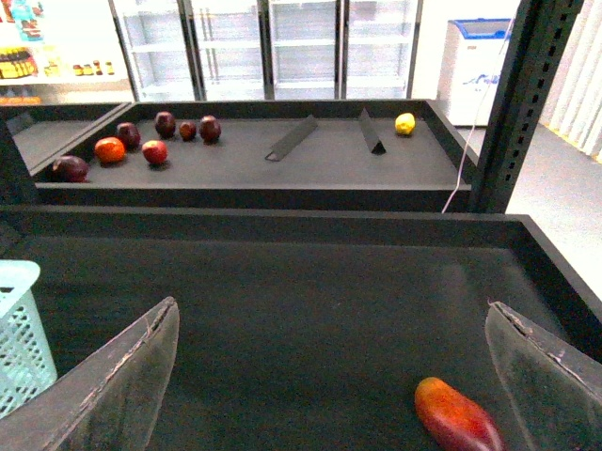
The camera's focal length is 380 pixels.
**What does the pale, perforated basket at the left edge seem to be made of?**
It seems to be made of plastic.

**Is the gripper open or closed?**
It is open.

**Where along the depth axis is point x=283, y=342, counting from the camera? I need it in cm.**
60.0 centimeters

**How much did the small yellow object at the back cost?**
The photo can't show what the yellow object cost, so I can't tell.

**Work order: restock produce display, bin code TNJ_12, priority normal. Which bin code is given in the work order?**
TNJ_12

